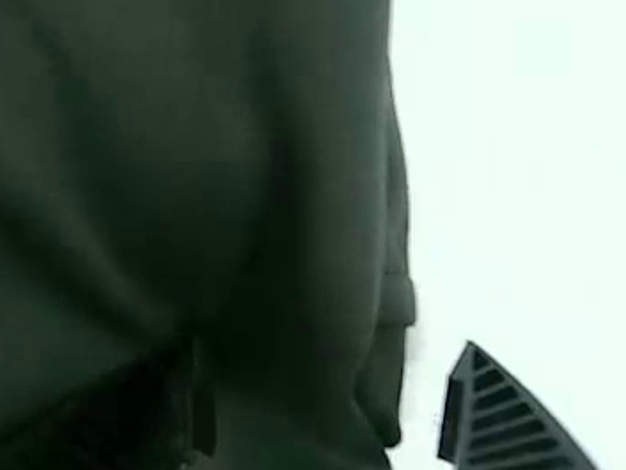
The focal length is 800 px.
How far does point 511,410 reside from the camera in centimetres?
10.7

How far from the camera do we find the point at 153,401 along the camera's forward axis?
113 mm

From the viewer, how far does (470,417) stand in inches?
4.15

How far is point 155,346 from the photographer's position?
0.13m

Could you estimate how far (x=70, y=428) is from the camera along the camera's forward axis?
0.340 feet

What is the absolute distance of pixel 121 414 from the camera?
10.9 cm
